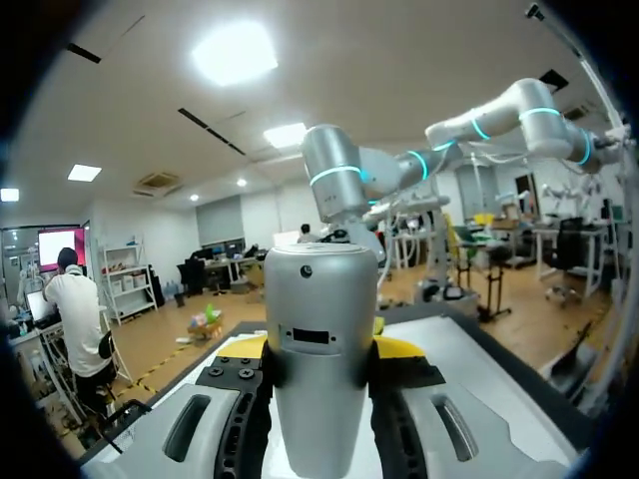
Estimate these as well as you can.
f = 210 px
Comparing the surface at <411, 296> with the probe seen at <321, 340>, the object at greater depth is the surface at <411, 296>.
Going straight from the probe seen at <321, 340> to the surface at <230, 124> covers 9.7 feet.
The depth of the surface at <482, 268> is 9.7 feet.
